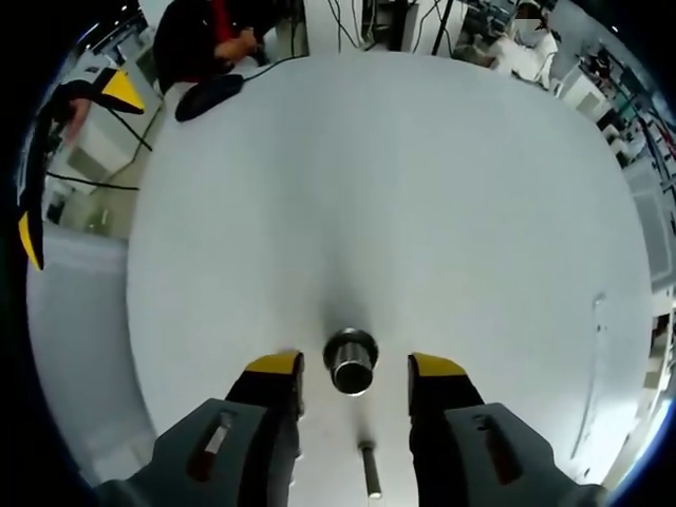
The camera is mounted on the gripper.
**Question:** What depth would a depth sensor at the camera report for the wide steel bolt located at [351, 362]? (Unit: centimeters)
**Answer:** 9.2 cm

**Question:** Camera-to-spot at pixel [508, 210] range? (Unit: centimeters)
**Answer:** 17.9 cm

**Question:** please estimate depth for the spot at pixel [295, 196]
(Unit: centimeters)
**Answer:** 18.1 cm

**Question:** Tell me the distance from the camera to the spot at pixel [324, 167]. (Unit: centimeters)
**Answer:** 18.7 cm

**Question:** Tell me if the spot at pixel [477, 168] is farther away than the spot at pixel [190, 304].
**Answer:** yes

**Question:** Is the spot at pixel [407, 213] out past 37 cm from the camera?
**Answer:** no

